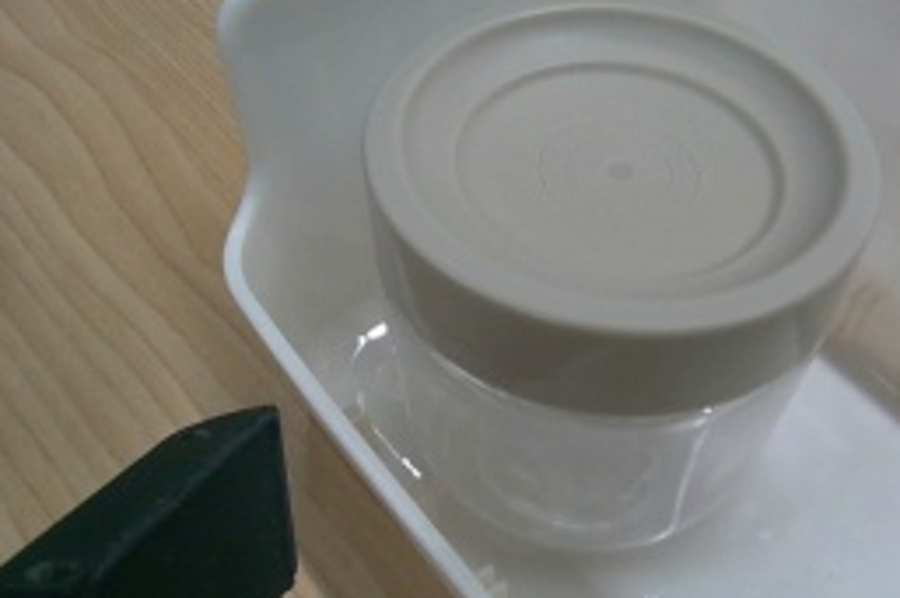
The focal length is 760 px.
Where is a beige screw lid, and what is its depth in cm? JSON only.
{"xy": [621, 173], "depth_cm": 12.1}
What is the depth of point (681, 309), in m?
0.097
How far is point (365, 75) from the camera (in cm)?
15.9
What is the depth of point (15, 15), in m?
0.279
